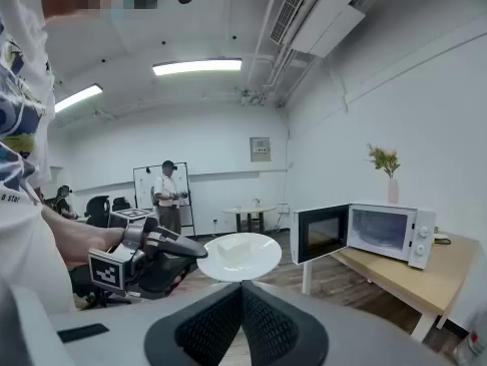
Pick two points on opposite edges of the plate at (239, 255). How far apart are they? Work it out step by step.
Physical span ≈ 12.9 cm
Edge pixels: (206, 257), (281, 257)
Apparent span = 281 − 206 = 75 px
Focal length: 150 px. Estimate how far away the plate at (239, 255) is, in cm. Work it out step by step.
Depth = focal length × physical span / apparent span = 150 × 12.9 / 75 = 25.8 cm
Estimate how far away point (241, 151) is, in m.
3.064
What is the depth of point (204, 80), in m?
2.236
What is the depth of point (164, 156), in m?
2.803
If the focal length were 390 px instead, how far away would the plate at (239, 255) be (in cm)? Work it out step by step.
Depth = focal length × physical span / apparent span = 390 × 12.9 / 75 = 67.1 cm
